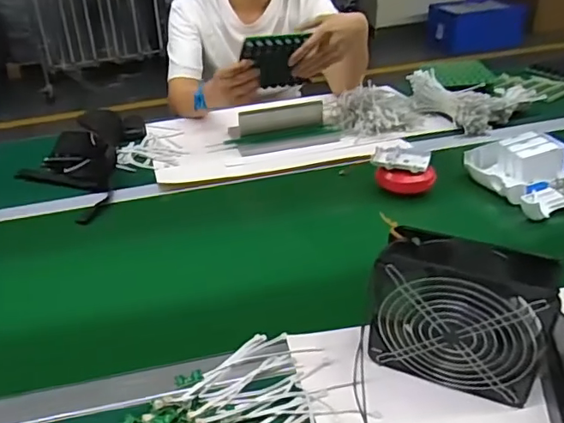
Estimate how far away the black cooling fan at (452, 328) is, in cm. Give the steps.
Opposite edges: (373, 268), (561, 312)
Actual size ~ 19.2 cm
Size in pixels = sqrt((561 - 373)**2 + (312 - 268)**2) = 193 px
Focal length ~ 540 px
Distance from the camera = focal length * actual size / size in pixels = 540 * 19.2 / 193 = 53.7 cm
